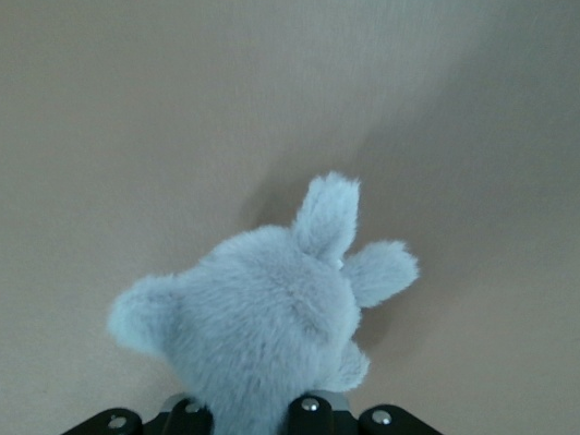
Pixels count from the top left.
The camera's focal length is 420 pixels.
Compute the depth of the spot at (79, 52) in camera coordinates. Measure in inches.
7.8 in.
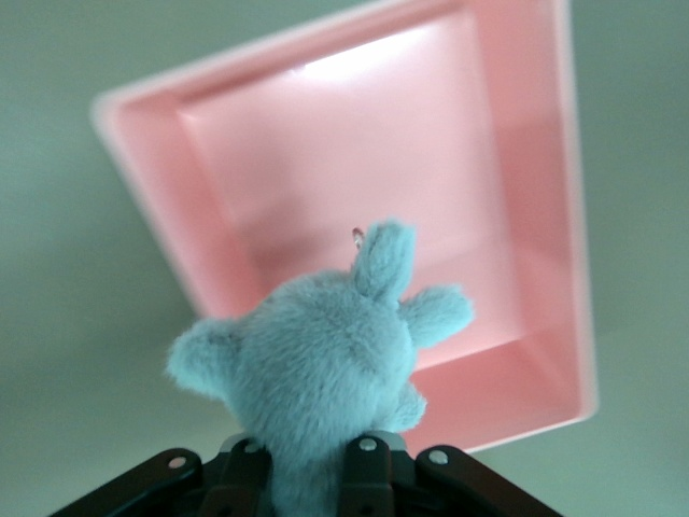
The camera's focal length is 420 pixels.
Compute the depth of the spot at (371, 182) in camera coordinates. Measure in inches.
13.2 in.
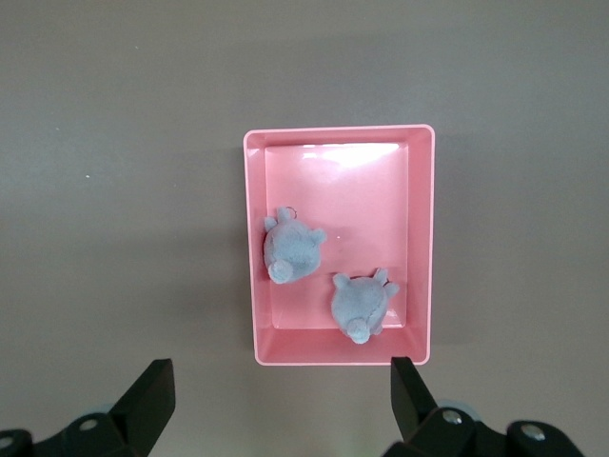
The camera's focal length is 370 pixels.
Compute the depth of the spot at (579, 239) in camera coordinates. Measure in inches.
22.1 in.
